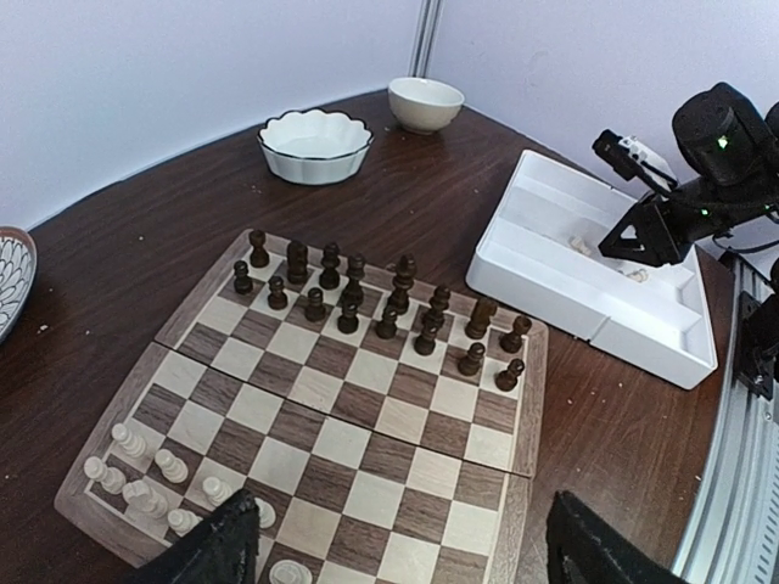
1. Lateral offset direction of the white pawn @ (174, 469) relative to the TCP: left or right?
Left.
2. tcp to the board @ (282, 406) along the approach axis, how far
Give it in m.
Approximately 0.141 m.
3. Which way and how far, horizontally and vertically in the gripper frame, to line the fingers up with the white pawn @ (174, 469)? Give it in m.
Left by 0.135 m, down by 0.085 m.
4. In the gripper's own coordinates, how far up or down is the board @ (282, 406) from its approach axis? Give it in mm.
Down by 79 mm.
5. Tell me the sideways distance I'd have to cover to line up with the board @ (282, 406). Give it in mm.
Left by 80 mm.
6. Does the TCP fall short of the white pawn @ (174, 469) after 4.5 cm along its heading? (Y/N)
Y.
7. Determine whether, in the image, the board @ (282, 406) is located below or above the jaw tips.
Above.
